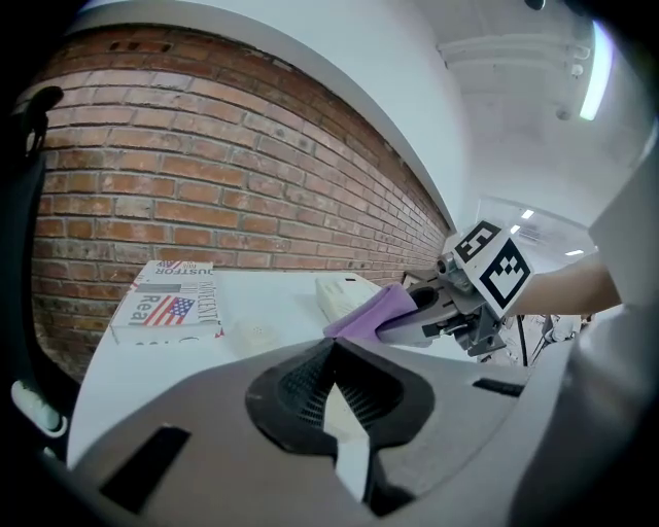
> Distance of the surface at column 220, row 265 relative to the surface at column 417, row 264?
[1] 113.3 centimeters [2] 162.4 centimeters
2
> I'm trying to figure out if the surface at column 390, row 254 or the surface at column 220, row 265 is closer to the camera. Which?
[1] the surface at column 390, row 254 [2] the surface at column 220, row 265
2
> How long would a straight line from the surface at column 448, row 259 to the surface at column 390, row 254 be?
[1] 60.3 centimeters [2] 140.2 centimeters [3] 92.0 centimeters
3
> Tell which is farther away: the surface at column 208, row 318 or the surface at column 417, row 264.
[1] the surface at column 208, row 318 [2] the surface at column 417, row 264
2
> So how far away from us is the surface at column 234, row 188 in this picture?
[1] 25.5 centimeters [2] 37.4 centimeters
2
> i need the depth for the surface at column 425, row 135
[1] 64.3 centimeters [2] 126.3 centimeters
1
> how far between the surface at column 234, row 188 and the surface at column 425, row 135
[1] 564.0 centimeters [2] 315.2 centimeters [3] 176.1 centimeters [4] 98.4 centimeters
4
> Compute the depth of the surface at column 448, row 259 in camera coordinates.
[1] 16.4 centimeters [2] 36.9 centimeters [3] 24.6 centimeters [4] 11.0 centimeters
1
